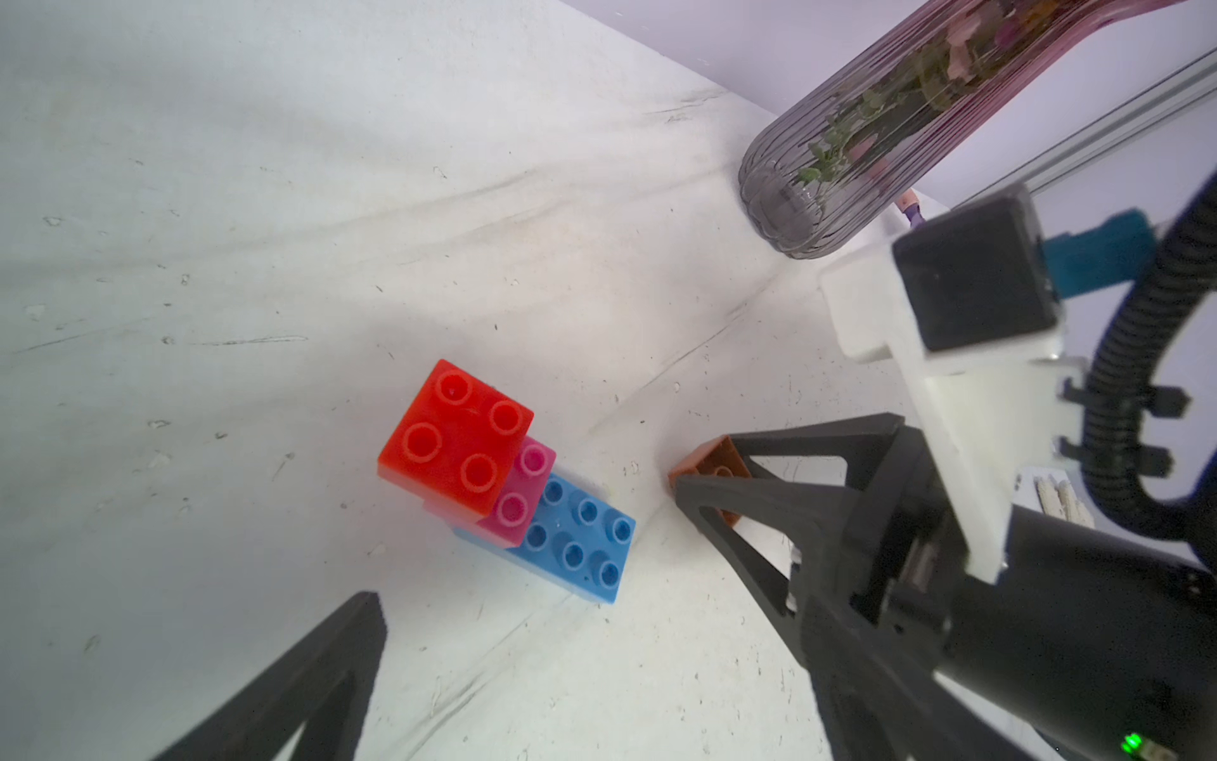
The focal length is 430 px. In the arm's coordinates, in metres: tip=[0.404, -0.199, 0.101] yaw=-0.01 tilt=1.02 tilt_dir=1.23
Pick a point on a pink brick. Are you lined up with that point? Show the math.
Pink brick: at (523, 490)
Spot straight below the gripper: (496, 612)
Error right in the image ≈ -0.006 m (measured in the arm's xy plane; from this camera angle, the point appears right of the landing spot)
Error up in the image ≈ 0.034 m
Image right, in the arm's axes = (cos(yaw), sin(yaw)) = (cos(-0.01), sin(-0.01)) = (1.000, -0.010)
Image up, in the arm's axes = (-sin(yaw), cos(yaw)) = (0.010, 1.000)
Move = error right × image right + error up × image up = -0.006 × (1.000, -0.010) + 0.034 × (0.010, 1.000) = (-0.006, 0.034) m
Target = tip + move = (0.404, -0.199) + (-0.006, 0.034) = (0.398, -0.165) m
Distance to move = √((-0.006)² + 0.034²) = 0.035 m
Lined up (within 0.02 m)? 0.035 ≥ 0.02, so no
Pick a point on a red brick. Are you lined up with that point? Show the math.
Red brick: at (457, 435)
Spot straight below the gripper: (496, 612)
Error right in the image ≈ -0.031 m
Error up in the image ≈ 0.042 m
Image right, in the arm's axes = (cos(yaw), sin(yaw)) = (cos(-0.01), sin(-0.01)) = (1.000, -0.010)
Image up, in the arm's axes = (-sin(yaw), cos(yaw)) = (0.010, 1.000)
Move = error right × image right + error up × image up = -0.031 × (1.000, -0.010) + 0.042 × (0.010, 1.000) = (-0.031, 0.042) m
Target = tip + move = (0.404, -0.199) + (-0.031, 0.042) = (0.373, -0.157) m
Distance to move = √((-0.031)² + 0.042²) = 0.052 m
Lined up (within 0.02 m)? 0.052 ≥ 0.02, so no
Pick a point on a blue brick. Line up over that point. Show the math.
Blue brick: at (580, 539)
Spot straight below the gripper: (496, 612)
Error right in the image ≈ 0.026 m
Error up in the image ≈ 0.023 m
Image right, in the arm's axes = (cos(yaw), sin(yaw)) = (cos(-0.01), sin(-0.01)) = (1.000, -0.010)
Image up, in the arm's axes = (-sin(yaw), cos(yaw)) = (0.010, 1.000)
Move = error right × image right + error up × image up = 0.026 × (1.000, -0.010) + 0.023 × (0.010, 1.000) = (0.026, 0.023) m
Target = tip + move = (0.404, -0.199) + (0.026, 0.023) = (0.430, -0.176) m
Distance to move = √(0.026² + 0.023²) = 0.035 m
Already lined up (within 0.02 m)? 0.035 ≥ 0.02, so no
